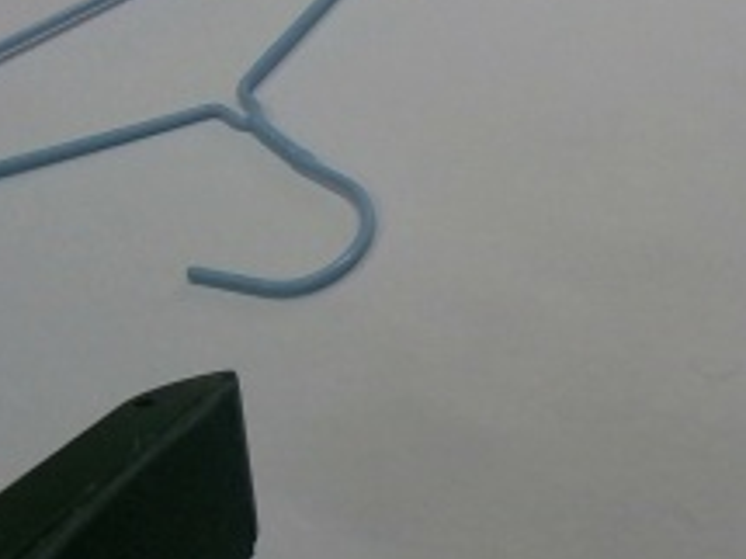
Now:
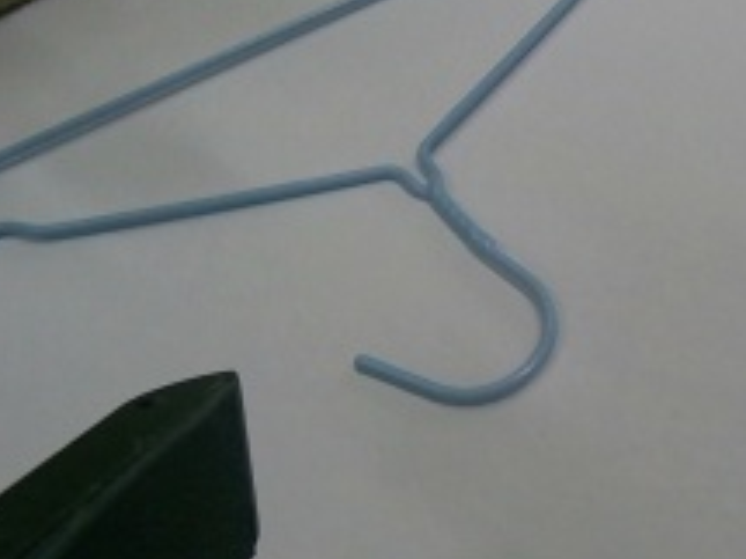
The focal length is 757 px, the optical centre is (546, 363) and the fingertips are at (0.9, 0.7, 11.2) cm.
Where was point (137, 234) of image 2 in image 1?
out of view
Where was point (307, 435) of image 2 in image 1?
[144, 343]
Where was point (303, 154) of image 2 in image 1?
[128, 105]
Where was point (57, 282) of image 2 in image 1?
out of view
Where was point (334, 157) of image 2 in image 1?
[159, 105]
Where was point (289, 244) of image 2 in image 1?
[119, 184]
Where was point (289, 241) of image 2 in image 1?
[119, 181]
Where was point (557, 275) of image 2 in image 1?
[373, 177]
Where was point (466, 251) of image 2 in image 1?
[288, 168]
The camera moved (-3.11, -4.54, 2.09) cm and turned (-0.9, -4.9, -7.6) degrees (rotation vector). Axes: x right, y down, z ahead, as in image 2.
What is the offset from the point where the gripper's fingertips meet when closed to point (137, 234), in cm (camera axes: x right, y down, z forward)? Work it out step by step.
Same point in image 1: out of view, so can't triangulate
Depth: about 26.1 cm
Right of the camera = (x - centre x) * depth / focal length = (137 - 546) * 26.1 / 757 = -14.1 cm
Down from the camera = (y - centre y) * depth / focal length = (234 - 363) * 26.1 / 757 = -4.4 cm
Offset = (right, down, depth) - fingertips = (-14.1, -4.4, 26.1) - (0.9, 0.7, 11.2) = (-15.0, -5.1, 14.9) cm
Would the fingertips close on that exact spot? no
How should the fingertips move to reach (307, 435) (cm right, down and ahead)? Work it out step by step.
Same point in image 1: (144, 343)
Lens distortion: small
With the camera's turn undone = (144, 343) rotated by (0.9, 4.9, 7.6) degrees = (230, 285)
Shift in y = 285 - 435 = -150 px
Pixels from centre = 285 - 363 = -78 px
Depth = (focal length * move down - pixels from centre * move ahead) / shift = (757 * (-4.54) - (-78) * 2.09) / (-150) = (-3436.78 - (-163.02)) / (-150) = -3273.76 / (-150) = 21.8 cm
Right of the camera = (x - centre x) * depth / focal length = (307 - 546) * 21.8 / 757 = -6.9 cm
Down from the camera = (y - centre y) * depth / focal length = (435 - 363) * 21.8 / 757 = 2.1 cm
Offset = (right, down, depth) - fingertips = (-6.9, 2.1, 21.8) - (0.9, 0.7, 11.2) = (-7.8, 1.4, 10.6) cm
Would the fingertips close on that exact spot? no
